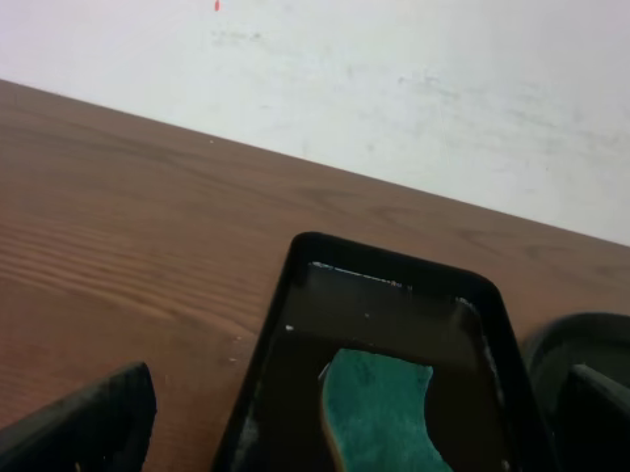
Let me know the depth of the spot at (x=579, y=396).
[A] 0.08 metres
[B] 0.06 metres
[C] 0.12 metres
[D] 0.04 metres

A

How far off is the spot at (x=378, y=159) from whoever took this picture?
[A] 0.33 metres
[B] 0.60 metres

B

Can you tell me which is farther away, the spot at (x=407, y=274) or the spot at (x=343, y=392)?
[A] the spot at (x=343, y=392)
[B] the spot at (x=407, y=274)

B

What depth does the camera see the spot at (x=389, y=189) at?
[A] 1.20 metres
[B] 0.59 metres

B

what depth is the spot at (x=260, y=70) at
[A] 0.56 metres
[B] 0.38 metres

A

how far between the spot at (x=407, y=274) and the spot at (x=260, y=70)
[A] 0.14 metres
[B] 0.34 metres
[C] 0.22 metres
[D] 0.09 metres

B

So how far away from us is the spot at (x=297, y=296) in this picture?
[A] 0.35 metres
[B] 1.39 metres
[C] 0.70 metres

A

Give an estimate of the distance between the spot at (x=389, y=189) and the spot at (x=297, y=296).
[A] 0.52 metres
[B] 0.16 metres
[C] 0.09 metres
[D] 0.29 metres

D

